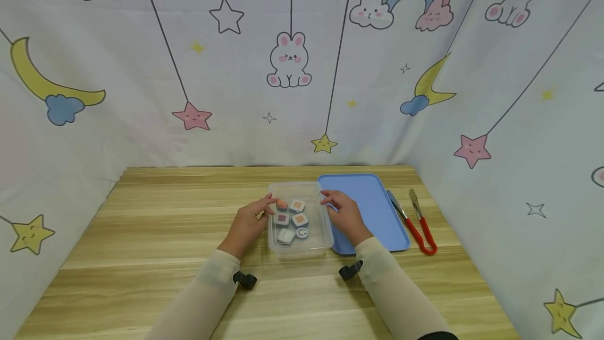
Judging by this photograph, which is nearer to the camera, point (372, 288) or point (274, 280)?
point (372, 288)

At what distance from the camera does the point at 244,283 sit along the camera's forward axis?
493mm

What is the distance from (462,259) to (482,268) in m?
0.04

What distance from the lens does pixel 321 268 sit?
56.8cm

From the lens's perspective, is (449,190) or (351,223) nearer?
(351,223)

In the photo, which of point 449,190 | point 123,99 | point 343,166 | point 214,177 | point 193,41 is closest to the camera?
point 193,41

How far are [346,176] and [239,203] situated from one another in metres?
0.36

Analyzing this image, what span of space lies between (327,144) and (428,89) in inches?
13.63

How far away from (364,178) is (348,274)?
0.36 m

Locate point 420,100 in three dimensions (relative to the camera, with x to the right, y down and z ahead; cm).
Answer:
(33.8, -22.7, 68.4)

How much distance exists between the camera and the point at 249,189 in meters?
0.74

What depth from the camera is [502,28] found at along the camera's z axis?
0.53 metres

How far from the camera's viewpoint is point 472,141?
620 millimetres

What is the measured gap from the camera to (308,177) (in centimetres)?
82.6

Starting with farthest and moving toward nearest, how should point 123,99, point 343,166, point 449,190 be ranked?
point 343,166
point 449,190
point 123,99

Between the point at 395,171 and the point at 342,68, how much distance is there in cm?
47.7

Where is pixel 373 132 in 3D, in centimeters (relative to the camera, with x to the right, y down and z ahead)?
(21.7, -13.2, 74.8)

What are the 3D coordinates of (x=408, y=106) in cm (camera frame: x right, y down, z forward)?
(30.2, -20.8, 68.3)

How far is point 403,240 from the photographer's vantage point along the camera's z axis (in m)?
0.63

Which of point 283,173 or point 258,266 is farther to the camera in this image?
point 283,173

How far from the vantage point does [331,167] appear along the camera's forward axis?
0.86 m

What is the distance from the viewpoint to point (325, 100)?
2.142 feet

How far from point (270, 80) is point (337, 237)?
0.48m
